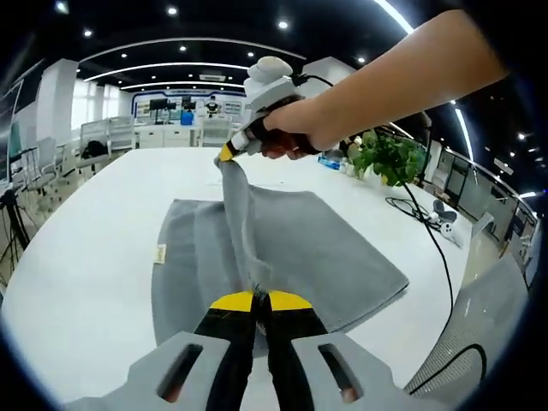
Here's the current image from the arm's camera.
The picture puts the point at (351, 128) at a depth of 15.8 centimeters.
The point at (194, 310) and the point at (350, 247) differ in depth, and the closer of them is the point at (194, 310).
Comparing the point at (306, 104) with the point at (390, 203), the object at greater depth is the point at (390, 203).
